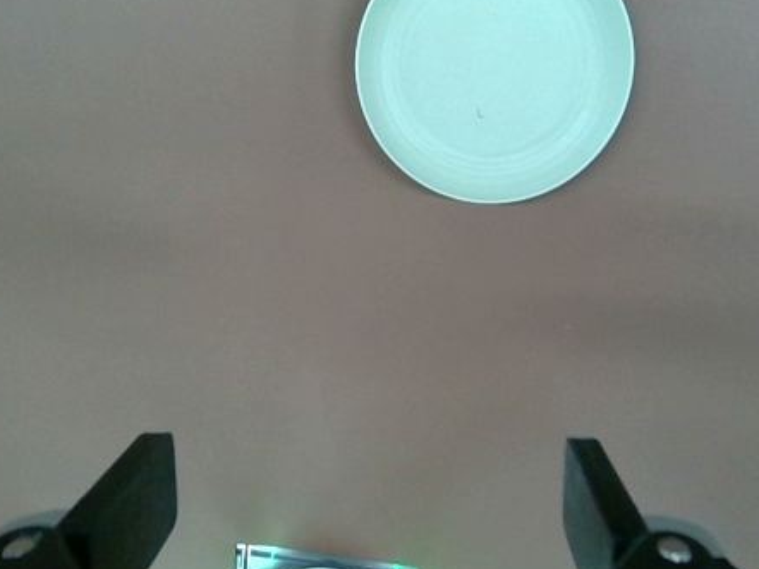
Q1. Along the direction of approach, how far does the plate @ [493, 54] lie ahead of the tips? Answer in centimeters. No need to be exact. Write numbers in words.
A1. forty-one centimetres

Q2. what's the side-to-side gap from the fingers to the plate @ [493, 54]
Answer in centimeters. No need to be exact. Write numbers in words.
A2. right by eight centimetres

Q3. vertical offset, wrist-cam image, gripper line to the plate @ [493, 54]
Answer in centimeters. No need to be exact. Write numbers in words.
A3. up by fourteen centimetres

